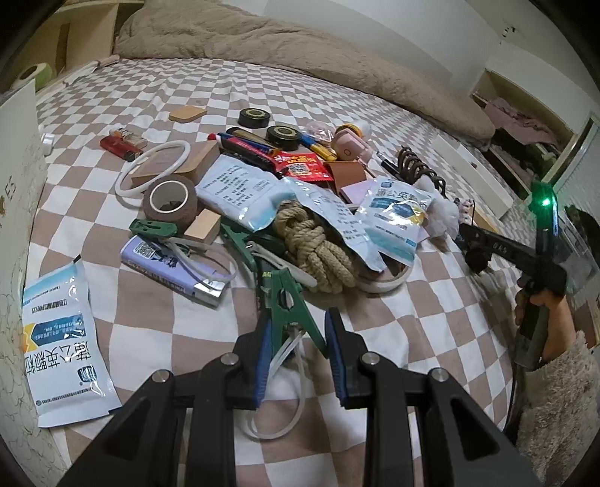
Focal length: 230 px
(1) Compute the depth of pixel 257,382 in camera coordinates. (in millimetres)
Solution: It's 71 millimetres away.
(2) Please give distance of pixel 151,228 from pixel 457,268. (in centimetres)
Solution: 32.1 centimetres or so.
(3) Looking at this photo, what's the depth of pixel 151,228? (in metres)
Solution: Around 0.132 metres.
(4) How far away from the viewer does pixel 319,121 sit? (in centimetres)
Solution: That's 36.7 centimetres.
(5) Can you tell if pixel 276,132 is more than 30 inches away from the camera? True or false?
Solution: false
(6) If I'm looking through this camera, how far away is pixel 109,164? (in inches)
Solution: Pixel 109,164 sits about 6.8 inches away.
